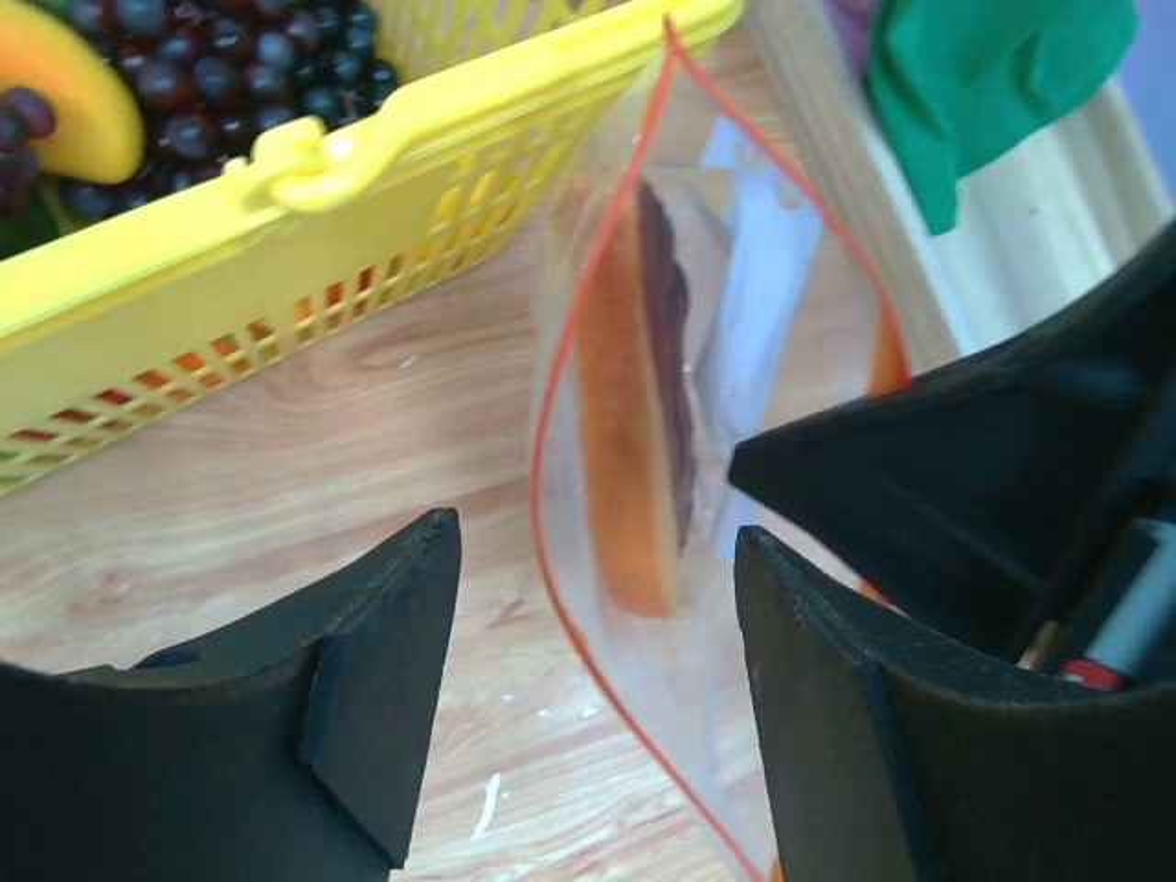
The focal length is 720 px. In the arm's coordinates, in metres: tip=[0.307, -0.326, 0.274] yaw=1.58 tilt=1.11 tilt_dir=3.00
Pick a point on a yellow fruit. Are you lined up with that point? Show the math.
Yellow fruit: pixel (96, 146)
Going straight down, the gripper lands at: (467, 574)
Error right in the picture ≈ -0.173 m
Error up in the picture ≈ 0.168 m
Picture right, in the arm's axes = (cos(yaw), sin(yaw)) = (cos(1.58), sin(1.58)) = (-0.009, 1.000)
Picture up, in the arm's axes = (-sin(yaw), cos(yaw)) = (-1.000, -0.009)
Move = error right * picture right + error up * picture up = -0.173 * (-0.009, 1.000) + 0.168 * (-1.000, -0.009) = (-0.166, -0.175) m
Target = tip + move = (0.307, -0.326) + (-0.166, -0.175) = (0.141, -0.501) m
Distance to move = sqrt((-0.166)^2 + (-0.175)^2) = 0.241 m
Lined up (within 0.02 m)? 0.241 >= 0.02, so no
